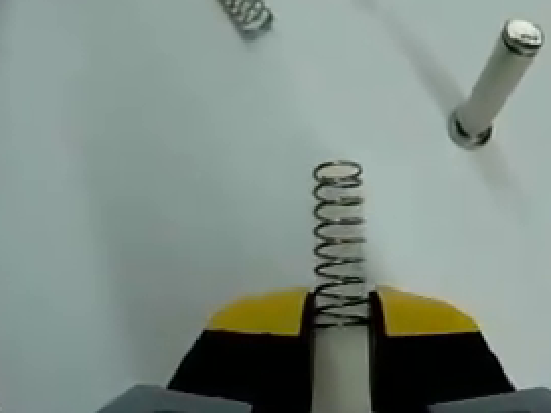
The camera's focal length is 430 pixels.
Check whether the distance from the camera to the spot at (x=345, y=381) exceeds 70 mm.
yes
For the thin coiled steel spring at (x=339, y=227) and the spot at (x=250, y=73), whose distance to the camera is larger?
the spot at (x=250, y=73)
